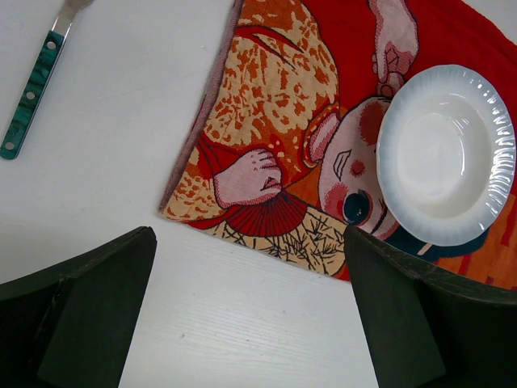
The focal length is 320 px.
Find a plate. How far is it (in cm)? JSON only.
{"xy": [446, 145], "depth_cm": 39.5}
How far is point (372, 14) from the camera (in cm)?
35.7
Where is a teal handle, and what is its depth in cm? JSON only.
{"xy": [51, 50], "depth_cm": 26.7}
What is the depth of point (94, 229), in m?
0.29
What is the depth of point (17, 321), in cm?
6.7
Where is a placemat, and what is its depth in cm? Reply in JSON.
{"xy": [273, 175], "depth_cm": 33.3}
